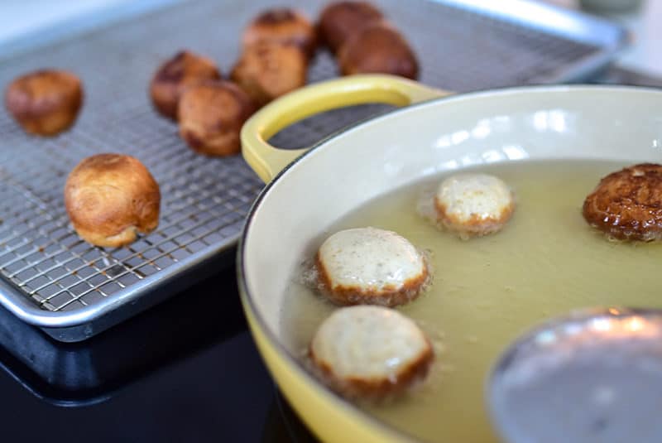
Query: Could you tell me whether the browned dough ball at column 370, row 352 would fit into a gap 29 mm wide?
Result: no
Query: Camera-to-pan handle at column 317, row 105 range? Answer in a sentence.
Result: Relative to the camera, the pan handle at column 317, row 105 sits at a depth of 557 mm.
